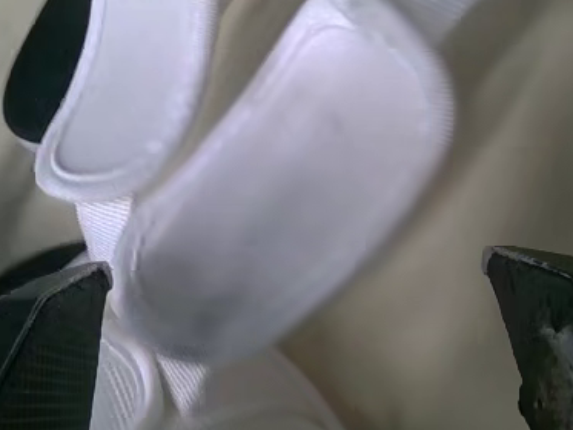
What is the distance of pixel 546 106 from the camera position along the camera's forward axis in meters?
0.148

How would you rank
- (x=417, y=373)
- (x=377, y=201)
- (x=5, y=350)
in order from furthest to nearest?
(x=417, y=373) > (x=377, y=201) > (x=5, y=350)

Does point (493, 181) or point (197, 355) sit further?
point (493, 181)

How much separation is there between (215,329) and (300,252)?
0.021 meters

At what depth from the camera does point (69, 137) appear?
0.155 m

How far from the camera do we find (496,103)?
0.155 metres

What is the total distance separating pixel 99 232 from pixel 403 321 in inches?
3.15

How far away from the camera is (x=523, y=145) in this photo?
5.81 inches

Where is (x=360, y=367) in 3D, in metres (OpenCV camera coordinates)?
(0.018, 0.038, 0.148)

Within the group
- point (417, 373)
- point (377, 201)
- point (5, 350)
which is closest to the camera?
point (5, 350)

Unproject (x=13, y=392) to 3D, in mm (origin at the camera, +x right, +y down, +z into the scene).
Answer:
(-30, 19, 64)

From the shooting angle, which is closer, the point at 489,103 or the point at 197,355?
the point at 197,355

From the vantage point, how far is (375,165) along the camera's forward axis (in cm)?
10.9

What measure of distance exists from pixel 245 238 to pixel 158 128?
0.138 feet

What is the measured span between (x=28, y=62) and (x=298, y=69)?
0.175 metres

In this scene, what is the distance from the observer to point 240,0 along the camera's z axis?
22.5 centimetres

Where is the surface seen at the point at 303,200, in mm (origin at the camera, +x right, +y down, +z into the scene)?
(3, -3, 115)

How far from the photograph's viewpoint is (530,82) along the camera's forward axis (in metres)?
0.153

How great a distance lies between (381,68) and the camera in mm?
111

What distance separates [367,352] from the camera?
0.487ft

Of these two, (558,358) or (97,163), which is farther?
(97,163)

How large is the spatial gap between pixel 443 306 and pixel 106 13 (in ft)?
0.374

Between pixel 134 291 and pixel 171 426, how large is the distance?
0.092ft
